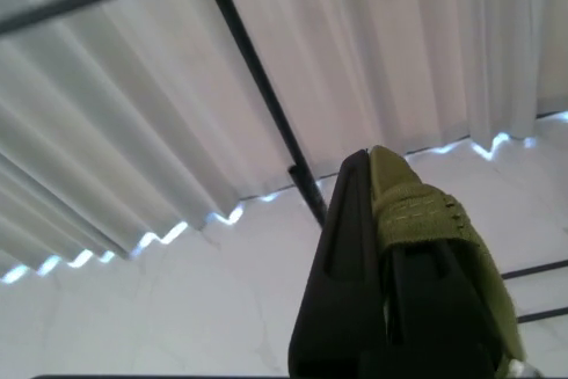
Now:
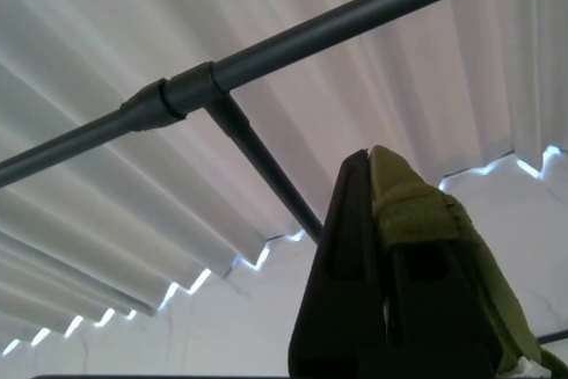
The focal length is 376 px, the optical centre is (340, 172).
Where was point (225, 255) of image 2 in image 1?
[202, 209]
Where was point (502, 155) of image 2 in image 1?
[459, 139]
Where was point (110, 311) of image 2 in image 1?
[87, 252]
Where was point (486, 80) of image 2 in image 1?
[445, 64]
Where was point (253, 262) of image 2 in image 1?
[226, 217]
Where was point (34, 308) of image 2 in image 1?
[15, 242]
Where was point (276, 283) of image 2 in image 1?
[246, 236]
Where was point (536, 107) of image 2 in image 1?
[486, 91]
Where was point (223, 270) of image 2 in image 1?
[198, 223]
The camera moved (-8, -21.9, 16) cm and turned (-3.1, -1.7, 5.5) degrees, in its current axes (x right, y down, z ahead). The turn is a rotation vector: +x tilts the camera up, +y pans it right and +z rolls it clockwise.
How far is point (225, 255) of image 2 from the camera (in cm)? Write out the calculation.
In image 1: (202, 209)
Lens distortion: small
Without the rotation = (202, 209) rotated by (3.1, 1.7, -5.5) degrees = (218, 201)
Parallax in y = 201 − 255 = -54 px
Pixels from centre = 201 − 172 = 29 px
Depth = (focal length × move down − pixels from centre × move ahead) ÷ parallax = (376 × (-21.9) − 29 × 16) ÷ (-54) = (-8234.4 − 464) ÷ (-54) = -8698.4 ÷ (-54) = 161.1 cm
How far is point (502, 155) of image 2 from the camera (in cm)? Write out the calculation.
In image 1: (459, 139)
Lens distortion: small
Without the rotation = (459, 139) rotated by (3.1, 1.7, -5.5) degrees = (467, 106)
Parallax in y = 106 − 155 = -49 px
Pixels from centre = 106 − 172 = -66 px
Depth = (focal length × move down − pixels from centre × move ahead) ÷ parallax = (376 × (-21.9) − (-66) × 16) ÷ (-49) = (-8234.4 − (-1056)) ÷ (-49) = -7178.4 ÷ (-49) = 146.5 cm
